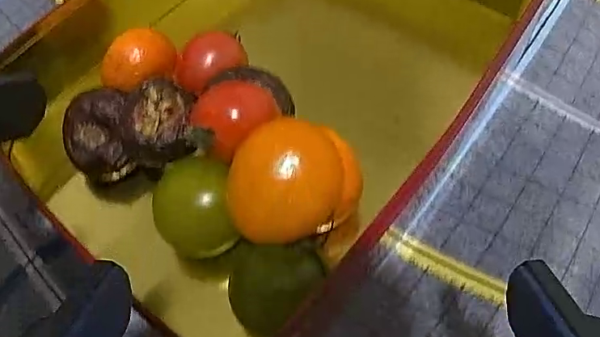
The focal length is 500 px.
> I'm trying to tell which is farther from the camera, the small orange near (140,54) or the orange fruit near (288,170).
The small orange
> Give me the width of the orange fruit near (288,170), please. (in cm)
3.5 centimeters
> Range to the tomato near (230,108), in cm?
16.3 centimeters
